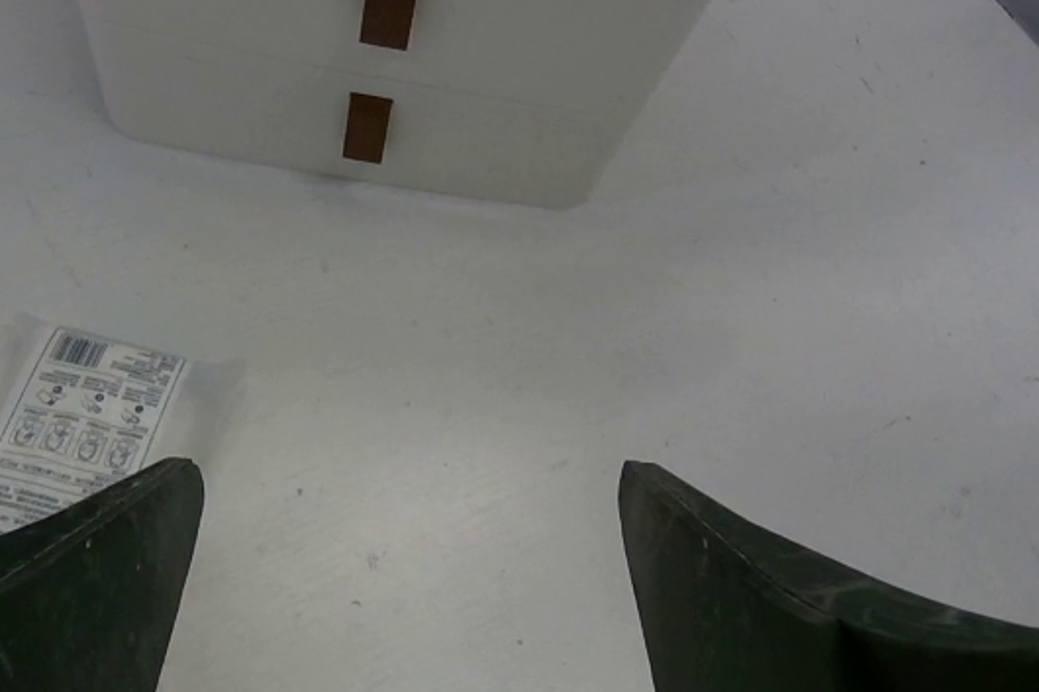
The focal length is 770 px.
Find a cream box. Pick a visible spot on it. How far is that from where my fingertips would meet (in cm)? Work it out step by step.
Where the fingertips would meet: at (406, 478), depth: about 14.9 cm
Cream box: at (412, 91), depth: about 35.8 cm
Ahead = object depth - fingertip depth = 35.8 - 14.9 = 20.9 cm
Right of the fingertips: about -0.5 cm
Down from the fingertips: about -15.7 cm
Total distance = sqrt(ahead^2 + right^2 + down^2) = sqrt(20.9^2 + (-0.5)^2 + (-15.7)^2) = 26.1 cm
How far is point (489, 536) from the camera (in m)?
0.357
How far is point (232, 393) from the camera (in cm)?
35.8
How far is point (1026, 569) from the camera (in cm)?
40.9
